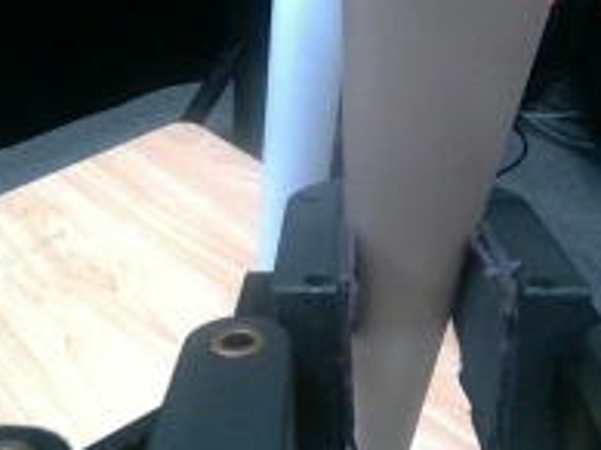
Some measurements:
Relative to the camera, the surface at (568, 118) sits at a depth of 1.99 metres.
Comparing the surface at (66, 81) with the surface at (497, 340), the object at greater depth is the surface at (66, 81).
The surface at (248, 198) has a depth from the camera of 0.60 metres.
Comparing the surface at (115, 272) and the surface at (146, 60), the smaller distance from the camera belongs to the surface at (115, 272).
